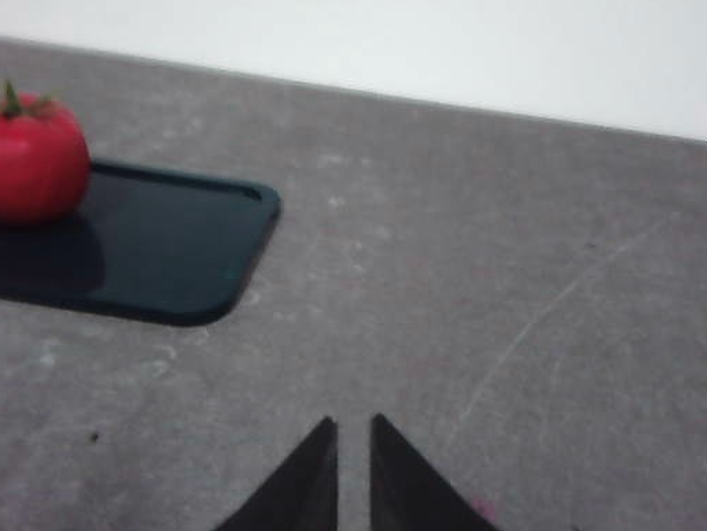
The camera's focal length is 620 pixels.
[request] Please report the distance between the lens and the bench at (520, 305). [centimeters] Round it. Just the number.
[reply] 37
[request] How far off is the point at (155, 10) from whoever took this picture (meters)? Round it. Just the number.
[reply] 0.68
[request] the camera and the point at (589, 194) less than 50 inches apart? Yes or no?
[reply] yes
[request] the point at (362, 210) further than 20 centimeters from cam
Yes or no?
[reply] yes
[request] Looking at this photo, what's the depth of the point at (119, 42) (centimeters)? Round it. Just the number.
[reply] 70
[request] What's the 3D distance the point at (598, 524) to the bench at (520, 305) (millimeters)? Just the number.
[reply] 148
